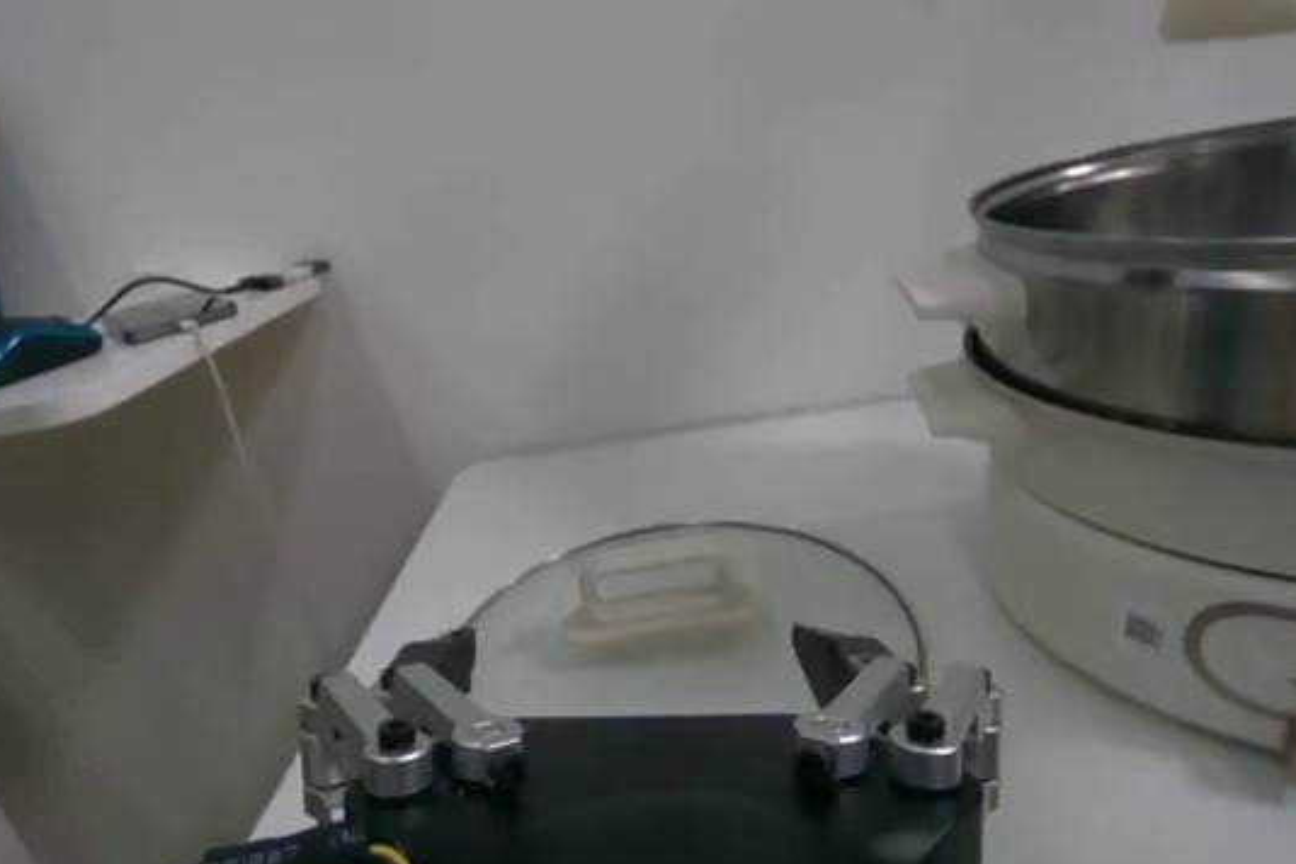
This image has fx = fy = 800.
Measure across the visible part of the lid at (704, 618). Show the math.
Actual span ≈ 27.6 cm
Edge pixels: (472, 622), (911, 615)
Span in pixels = √((911 − 472)² + (622 − 615)²) = 439 px
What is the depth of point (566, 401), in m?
0.779
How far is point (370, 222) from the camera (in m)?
0.735
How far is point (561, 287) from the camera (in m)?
0.738
